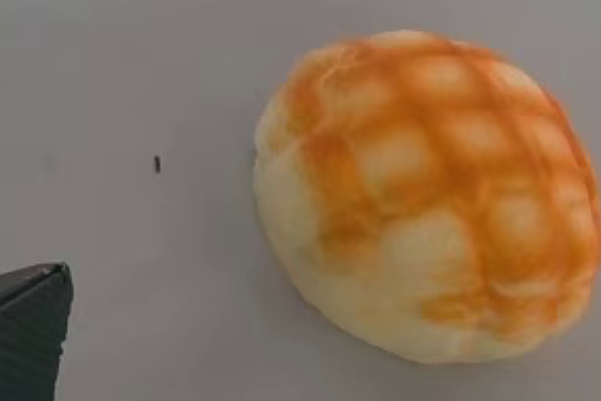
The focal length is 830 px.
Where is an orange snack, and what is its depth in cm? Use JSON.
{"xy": [424, 184], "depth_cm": 18.5}
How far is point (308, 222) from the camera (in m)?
0.195
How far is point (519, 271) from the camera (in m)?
0.185
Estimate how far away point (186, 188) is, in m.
0.218
